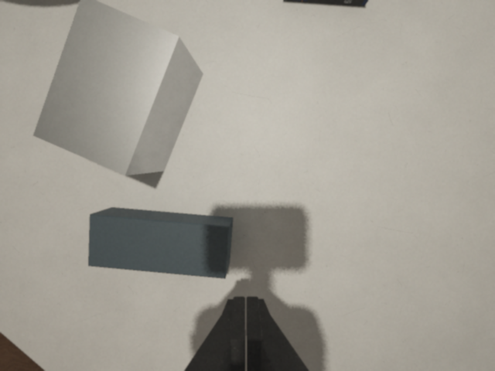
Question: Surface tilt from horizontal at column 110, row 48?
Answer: 0°

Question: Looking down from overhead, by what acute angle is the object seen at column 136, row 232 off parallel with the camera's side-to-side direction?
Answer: 5°

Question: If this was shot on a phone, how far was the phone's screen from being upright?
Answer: 84°

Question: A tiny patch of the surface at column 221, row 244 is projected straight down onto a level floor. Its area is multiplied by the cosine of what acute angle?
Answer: 0°

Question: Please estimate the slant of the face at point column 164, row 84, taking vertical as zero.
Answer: 1°

